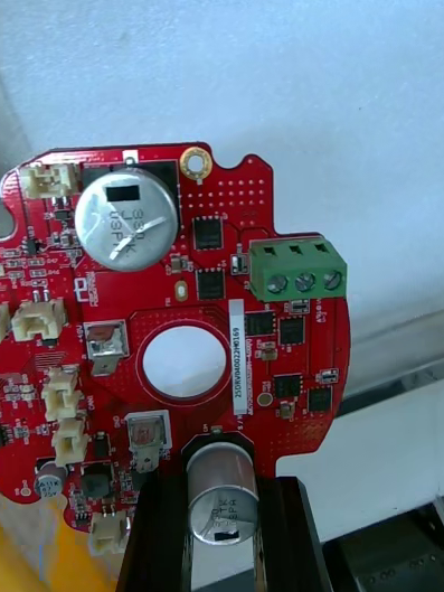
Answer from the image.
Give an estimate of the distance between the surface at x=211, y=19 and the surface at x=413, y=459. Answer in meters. 0.262
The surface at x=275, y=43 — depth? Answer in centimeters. 15.3
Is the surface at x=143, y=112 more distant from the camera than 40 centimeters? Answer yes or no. No.
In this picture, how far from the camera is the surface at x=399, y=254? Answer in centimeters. 20.1
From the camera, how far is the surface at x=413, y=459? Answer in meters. 0.272
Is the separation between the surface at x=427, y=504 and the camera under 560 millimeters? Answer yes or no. Yes.
